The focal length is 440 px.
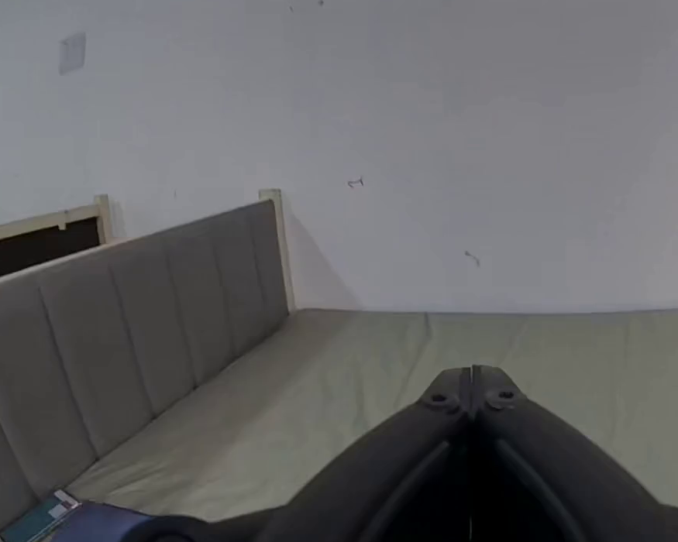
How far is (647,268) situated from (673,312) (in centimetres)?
14.9

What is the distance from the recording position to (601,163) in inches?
38.20

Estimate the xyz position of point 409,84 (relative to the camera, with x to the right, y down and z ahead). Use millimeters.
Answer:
(177, -504, 1113)

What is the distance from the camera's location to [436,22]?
103.1 cm

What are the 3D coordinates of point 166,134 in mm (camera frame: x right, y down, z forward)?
(-647, -456, 1502)

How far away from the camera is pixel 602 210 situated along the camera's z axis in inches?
39.63

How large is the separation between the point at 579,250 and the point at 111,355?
1.132 meters

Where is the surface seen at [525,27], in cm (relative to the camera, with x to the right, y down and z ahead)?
(46.0, -62.9, 94.0)

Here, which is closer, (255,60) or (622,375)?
(622,375)

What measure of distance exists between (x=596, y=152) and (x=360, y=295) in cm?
80.5

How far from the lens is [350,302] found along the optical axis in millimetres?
1387

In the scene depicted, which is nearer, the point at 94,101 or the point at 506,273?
the point at 506,273

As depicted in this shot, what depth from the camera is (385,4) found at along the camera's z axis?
42.10 inches

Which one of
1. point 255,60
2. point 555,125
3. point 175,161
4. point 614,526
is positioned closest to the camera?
point 614,526

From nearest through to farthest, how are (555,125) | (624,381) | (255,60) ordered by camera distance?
(624,381)
(555,125)
(255,60)

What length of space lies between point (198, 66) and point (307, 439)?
1211 mm

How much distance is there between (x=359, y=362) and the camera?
103.8 cm

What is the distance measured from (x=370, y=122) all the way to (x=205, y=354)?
29.48 inches

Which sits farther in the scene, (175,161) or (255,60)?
(175,161)

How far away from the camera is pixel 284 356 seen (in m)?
1.114

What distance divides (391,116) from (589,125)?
542 mm

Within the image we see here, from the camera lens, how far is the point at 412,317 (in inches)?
49.30

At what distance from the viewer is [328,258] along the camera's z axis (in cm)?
137.2
